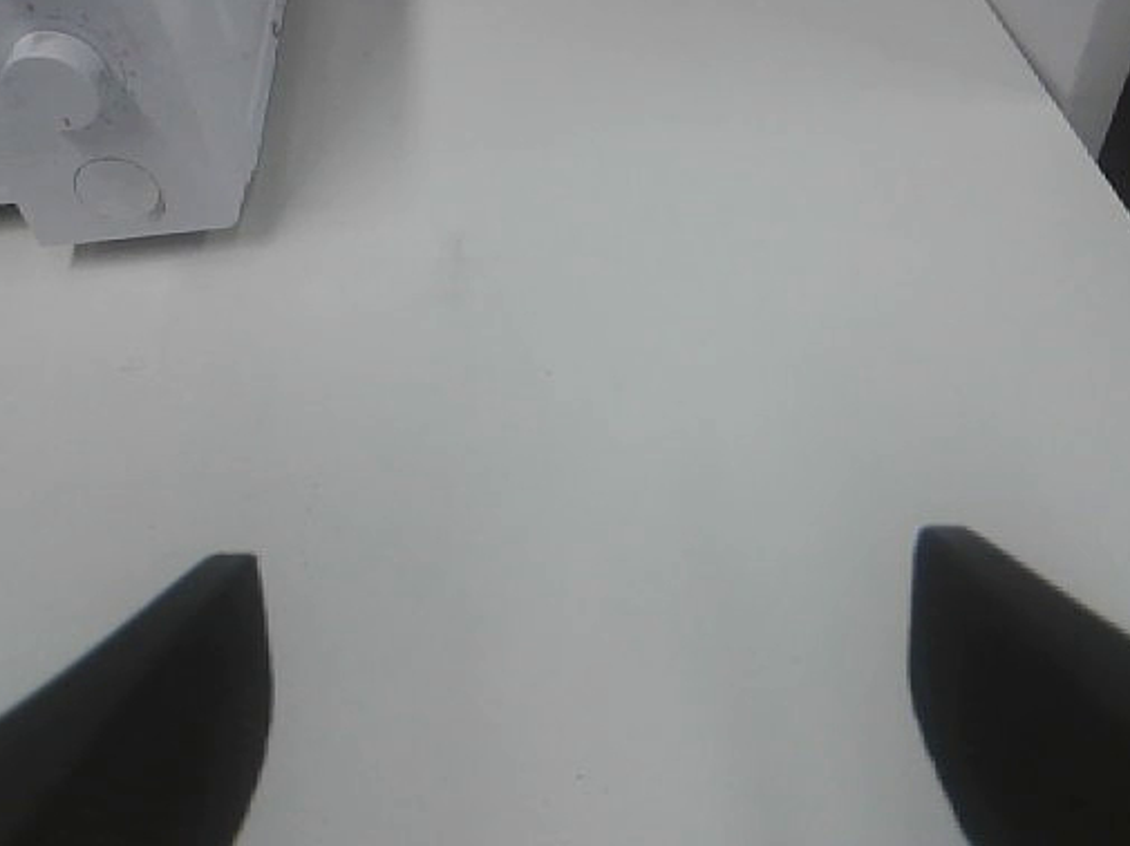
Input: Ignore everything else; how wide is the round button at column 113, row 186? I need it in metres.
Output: approx. 0.035 metres
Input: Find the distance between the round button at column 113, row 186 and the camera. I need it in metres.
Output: approx. 0.498 metres
